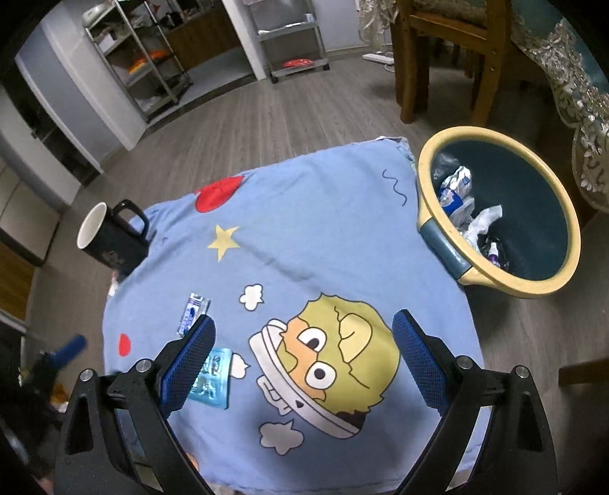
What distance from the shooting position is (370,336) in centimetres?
20.3

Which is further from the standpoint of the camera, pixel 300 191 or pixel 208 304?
pixel 300 191

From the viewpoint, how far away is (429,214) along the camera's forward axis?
8.48 inches

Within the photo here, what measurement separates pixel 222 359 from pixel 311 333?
0.334 ft

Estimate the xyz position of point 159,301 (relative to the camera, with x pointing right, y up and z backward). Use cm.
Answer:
(-20.5, -7.0, -27.9)

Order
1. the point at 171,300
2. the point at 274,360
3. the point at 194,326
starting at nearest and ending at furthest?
1. the point at 194,326
2. the point at 274,360
3. the point at 171,300

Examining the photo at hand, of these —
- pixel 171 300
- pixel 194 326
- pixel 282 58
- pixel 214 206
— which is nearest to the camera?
pixel 194 326

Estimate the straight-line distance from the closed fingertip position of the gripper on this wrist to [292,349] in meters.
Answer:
0.106

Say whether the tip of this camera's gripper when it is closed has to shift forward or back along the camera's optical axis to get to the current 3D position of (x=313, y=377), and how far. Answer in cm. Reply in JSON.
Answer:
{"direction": "forward", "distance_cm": 6.8}

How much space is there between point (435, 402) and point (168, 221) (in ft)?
1.305

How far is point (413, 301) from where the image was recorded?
20.2cm

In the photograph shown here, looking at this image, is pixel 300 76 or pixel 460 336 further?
pixel 300 76

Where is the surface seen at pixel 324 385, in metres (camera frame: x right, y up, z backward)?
(0.017, -0.123, -0.191)

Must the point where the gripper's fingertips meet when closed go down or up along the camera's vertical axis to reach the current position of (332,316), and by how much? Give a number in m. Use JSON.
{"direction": "down", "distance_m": 0.027}

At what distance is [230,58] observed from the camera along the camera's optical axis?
193.9cm

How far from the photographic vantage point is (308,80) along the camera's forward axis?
39.50 inches

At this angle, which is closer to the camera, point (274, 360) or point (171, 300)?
point (274, 360)

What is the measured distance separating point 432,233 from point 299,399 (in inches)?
8.19

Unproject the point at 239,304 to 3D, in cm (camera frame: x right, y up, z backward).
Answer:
(-7.5, -6.0, -25.4)

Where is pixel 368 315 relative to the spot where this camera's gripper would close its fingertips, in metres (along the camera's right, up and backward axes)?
(0.058, -0.023, -0.080)

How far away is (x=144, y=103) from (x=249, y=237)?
7.178 ft

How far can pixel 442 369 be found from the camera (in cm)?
6.4

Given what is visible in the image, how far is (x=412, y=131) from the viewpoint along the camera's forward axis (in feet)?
2.116

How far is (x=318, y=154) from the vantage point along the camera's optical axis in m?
0.323

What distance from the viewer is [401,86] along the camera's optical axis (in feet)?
2.097

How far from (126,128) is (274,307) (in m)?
1.960

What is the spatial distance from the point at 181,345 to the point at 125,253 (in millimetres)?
308
